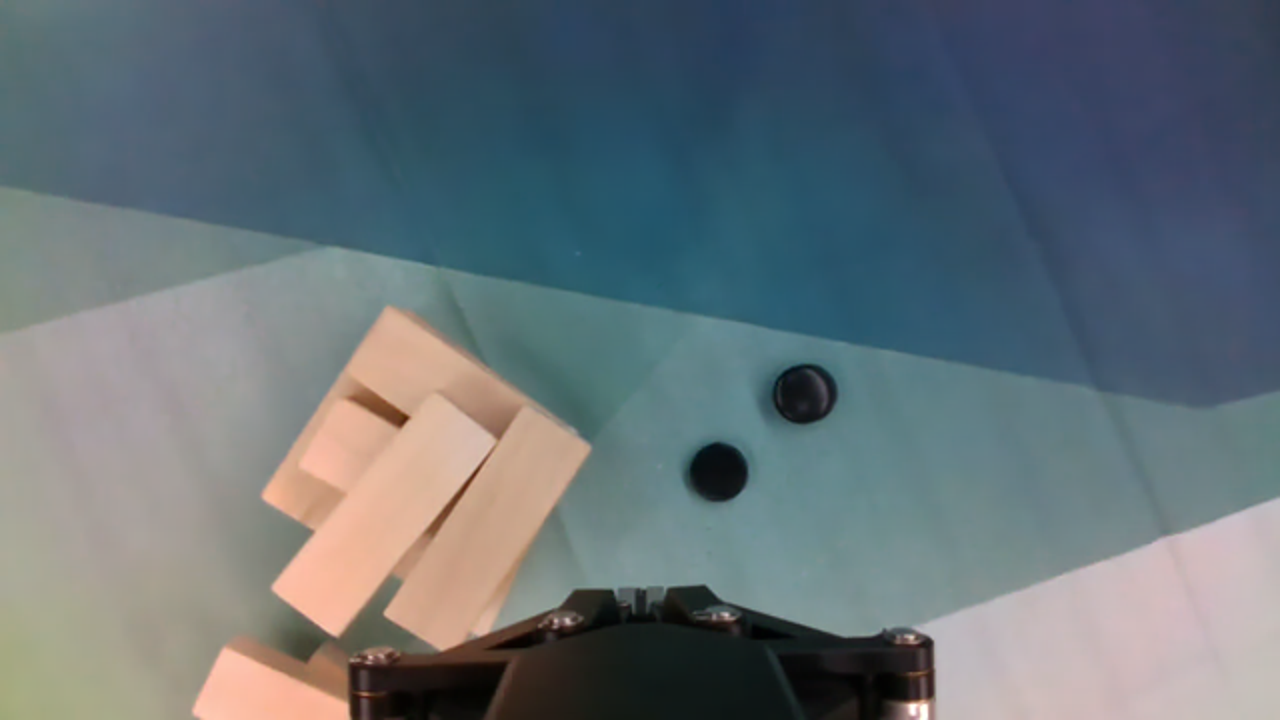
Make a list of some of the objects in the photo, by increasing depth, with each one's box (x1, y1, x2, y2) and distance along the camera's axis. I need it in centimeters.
1. wooden block: [274, 394, 494, 636]; 27.2 cm
2. wooden block: [386, 408, 590, 650]; 27.7 cm
3. wooden block: [300, 398, 400, 492]; 28.4 cm
4. wooden block: [346, 308, 532, 436]; 28.6 cm
5. wooden block: [262, 374, 404, 530]; 29.3 cm
6. wooden block: [306, 642, 350, 698]; 31.1 cm
7. black round cap: [774, 364, 838, 424]; 33.6 cm
8. black round cap: [688, 442, 748, 502]; 33.6 cm

